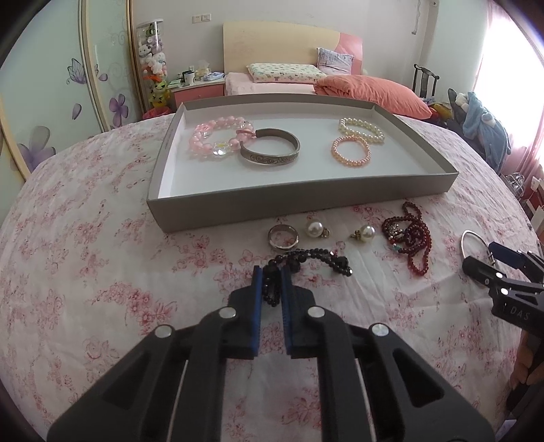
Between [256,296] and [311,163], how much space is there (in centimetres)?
15.8

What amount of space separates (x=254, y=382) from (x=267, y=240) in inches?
3.71

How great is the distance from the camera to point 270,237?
0.479ft

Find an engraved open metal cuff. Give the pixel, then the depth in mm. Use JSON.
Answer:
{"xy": [270, 151], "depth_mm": 215}

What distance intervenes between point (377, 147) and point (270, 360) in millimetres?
273

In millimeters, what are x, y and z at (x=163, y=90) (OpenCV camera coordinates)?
(-962, -1180, 1414)

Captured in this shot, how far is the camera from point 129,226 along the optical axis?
14.7cm

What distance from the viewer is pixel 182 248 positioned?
13.9 centimetres

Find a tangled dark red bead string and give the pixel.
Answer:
(409, 236)

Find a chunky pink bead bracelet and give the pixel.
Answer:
(217,141)

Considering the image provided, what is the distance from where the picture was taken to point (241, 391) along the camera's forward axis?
0.08 meters

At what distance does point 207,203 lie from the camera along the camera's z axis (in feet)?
0.43

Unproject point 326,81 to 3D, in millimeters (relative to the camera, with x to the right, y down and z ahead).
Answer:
(373, -949, 1140)

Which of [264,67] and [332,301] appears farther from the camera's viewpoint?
[264,67]

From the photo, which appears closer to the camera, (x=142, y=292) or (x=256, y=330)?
(x=256, y=330)

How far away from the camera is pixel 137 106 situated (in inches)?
58.99

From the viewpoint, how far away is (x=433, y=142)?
309 millimetres

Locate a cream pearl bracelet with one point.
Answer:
[361,129]

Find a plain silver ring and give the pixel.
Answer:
[283, 235]

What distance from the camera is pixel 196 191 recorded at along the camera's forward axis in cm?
17.3

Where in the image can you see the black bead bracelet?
(294, 263)

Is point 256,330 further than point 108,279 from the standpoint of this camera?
No

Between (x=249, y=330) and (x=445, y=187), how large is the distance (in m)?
0.27
